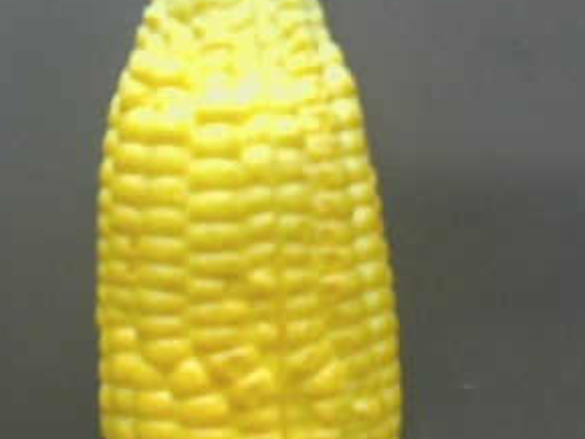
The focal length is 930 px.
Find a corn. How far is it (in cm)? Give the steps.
Position in the image: (247, 323)
Edge pixels: (98, 280), (391, 273)
Apparent size = √((391 − 98)² + (280 − 273)²) = 293 px
Physical size ≈ 4.2 cm
Distance = focal length × physical size / apparent size = 930 × 4.2 / 293 = 13.3 cm
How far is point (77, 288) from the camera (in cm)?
17.5
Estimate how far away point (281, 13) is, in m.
0.13
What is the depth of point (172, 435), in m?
0.13
